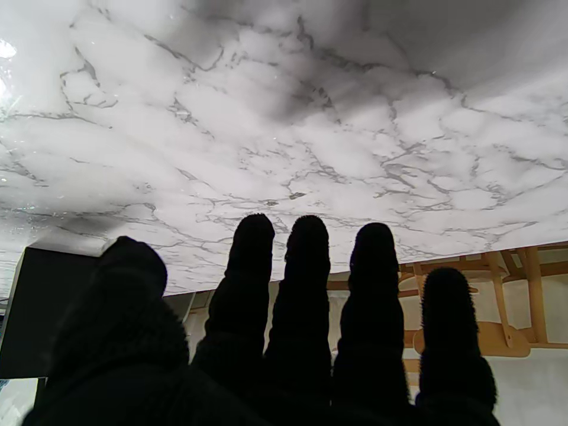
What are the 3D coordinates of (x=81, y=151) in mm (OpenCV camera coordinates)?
(-119, -36, 193)

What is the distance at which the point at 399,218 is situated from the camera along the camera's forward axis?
0.963 ft

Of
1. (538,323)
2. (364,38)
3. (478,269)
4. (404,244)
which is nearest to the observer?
(364,38)

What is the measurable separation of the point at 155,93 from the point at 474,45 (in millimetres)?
132

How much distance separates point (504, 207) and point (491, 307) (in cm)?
36.7

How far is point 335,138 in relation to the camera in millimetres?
179

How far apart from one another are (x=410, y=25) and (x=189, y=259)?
0.393 meters

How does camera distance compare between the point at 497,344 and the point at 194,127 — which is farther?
the point at 497,344

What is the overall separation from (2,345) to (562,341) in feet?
2.491

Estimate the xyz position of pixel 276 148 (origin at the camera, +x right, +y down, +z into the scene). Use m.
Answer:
(-0.005, -0.037, 0.189)

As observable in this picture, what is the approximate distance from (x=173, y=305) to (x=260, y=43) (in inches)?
38.33

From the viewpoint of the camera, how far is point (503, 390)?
48.6 cm

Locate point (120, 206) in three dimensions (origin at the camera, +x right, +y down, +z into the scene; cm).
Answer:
(-13.5, -0.5, 26.9)

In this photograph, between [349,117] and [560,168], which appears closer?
[349,117]

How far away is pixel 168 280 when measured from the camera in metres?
0.589

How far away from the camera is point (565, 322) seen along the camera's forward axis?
49.2 centimetres

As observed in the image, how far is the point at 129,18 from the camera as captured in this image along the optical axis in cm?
11.4

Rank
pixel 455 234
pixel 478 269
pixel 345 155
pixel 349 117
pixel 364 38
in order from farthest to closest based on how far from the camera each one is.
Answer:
pixel 478 269
pixel 455 234
pixel 345 155
pixel 349 117
pixel 364 38

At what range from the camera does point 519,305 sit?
1.735 ft

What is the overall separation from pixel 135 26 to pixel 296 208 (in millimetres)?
179

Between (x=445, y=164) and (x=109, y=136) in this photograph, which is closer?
(x=109, y=136)

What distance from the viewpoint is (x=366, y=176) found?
0.219m

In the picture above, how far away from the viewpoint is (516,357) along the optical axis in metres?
0.499
